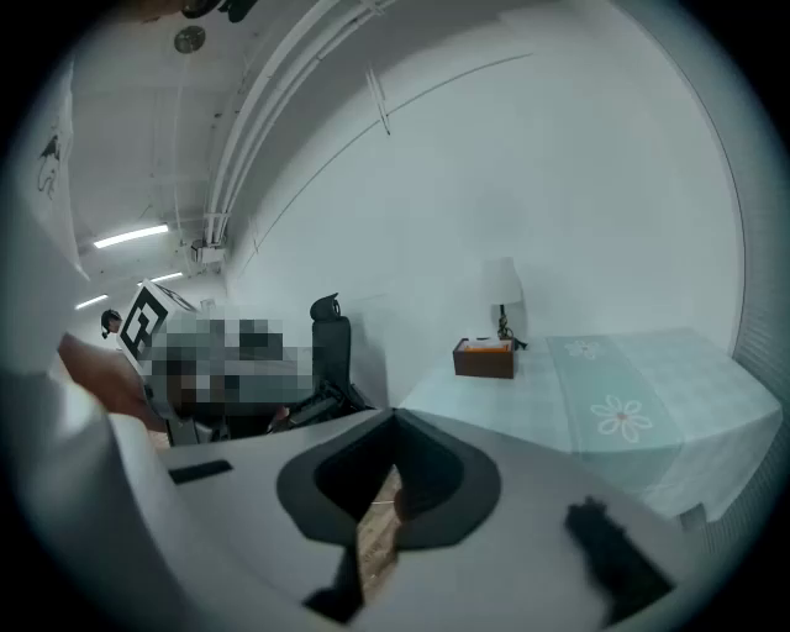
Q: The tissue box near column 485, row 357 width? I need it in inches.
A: 5.2 in
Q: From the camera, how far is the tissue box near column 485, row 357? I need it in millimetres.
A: 556 mm
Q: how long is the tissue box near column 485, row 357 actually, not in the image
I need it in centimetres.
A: 19.5 cm
